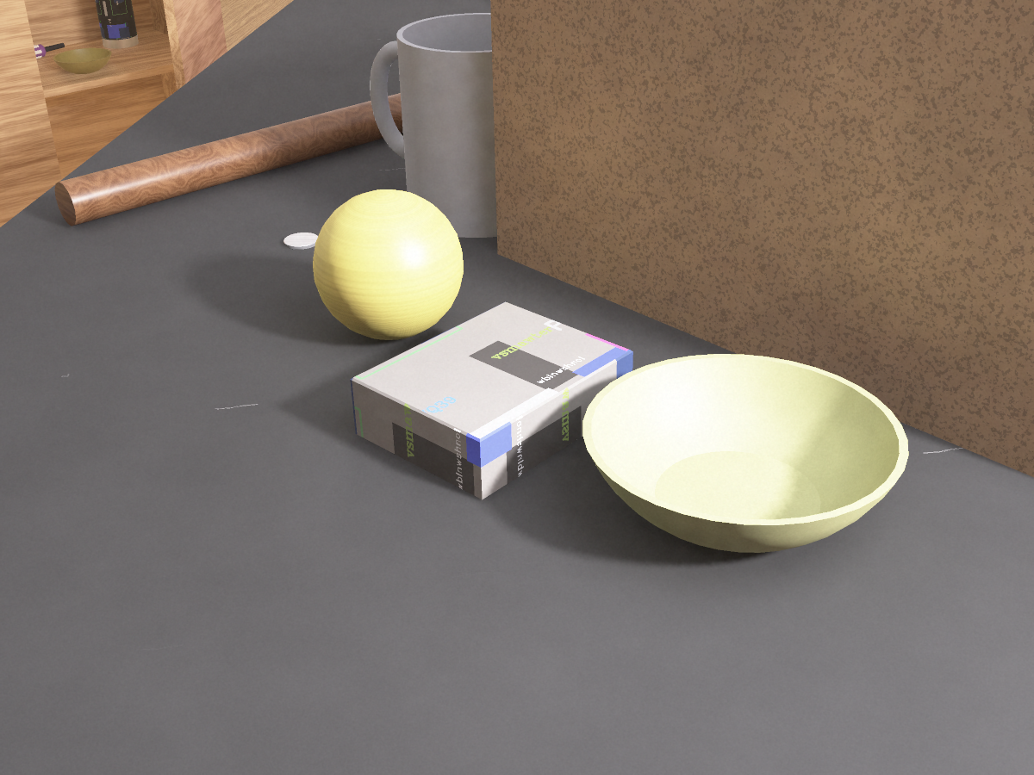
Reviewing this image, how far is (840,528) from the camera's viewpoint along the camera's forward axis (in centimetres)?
40.3

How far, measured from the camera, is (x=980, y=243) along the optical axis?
44.4 cm

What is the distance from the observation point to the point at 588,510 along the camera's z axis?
44.9cm

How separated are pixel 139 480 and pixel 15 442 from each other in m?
0.064

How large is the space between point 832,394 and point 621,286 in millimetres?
149

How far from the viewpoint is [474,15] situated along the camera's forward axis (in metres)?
0.685

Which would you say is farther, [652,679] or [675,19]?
[675,19]

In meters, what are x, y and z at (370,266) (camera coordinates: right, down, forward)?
(-0.062, -0.051, 0.524)

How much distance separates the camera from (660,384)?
18.73 inches

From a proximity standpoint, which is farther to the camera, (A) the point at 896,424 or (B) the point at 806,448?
(B) the point at 806,448

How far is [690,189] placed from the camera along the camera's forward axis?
21.04 inches

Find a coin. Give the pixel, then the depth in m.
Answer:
(301, 240), 0.662 m

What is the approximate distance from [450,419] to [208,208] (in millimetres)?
317

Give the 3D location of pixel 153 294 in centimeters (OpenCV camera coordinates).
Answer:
(-17.8, -4.5, 61.2)

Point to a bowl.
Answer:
[744,449]

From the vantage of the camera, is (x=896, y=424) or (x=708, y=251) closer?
(x=896, y=424)

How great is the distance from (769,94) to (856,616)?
208mm

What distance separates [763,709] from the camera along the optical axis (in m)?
0.362

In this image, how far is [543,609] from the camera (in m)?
0.403
